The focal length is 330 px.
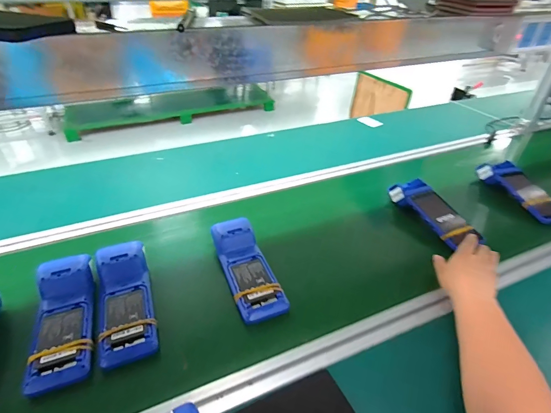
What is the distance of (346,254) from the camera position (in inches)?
35.23

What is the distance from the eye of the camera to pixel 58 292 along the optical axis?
543mm

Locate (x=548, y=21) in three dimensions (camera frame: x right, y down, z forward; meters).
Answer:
(0.421, -0.285, 0.507)

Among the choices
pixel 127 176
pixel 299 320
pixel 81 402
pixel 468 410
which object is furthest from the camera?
pixel 127 176

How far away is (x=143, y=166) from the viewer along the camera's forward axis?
1.003 m

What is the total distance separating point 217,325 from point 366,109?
7.364ft

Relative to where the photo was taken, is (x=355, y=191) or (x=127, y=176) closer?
(x=355, y=191)

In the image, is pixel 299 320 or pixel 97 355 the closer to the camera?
pixel 97 355

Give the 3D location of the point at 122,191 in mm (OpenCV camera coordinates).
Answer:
(-471, -46, 1012)

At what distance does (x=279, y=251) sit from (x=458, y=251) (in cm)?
46.2

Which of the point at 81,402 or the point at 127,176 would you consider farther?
the point at 127,176

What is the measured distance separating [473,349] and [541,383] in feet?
0.229

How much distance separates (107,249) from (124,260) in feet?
0.154

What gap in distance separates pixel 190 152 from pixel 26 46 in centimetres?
45.1

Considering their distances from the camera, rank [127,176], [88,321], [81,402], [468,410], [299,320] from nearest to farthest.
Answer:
1. [468,410]
2. [81,402]
3. [88,321]
4. [299,320]
5. [127,176]

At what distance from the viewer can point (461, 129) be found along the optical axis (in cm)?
121.0

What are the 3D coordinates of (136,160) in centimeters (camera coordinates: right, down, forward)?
(-42.3, -14.1, 99.8)

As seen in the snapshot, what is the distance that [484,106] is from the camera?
1.526 m

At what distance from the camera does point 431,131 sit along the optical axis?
47.70 inches

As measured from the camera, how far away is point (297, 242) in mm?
922

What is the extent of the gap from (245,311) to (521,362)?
0.367 meters

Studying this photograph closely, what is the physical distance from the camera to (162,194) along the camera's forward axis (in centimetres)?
105.1

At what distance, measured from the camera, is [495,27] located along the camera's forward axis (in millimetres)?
514
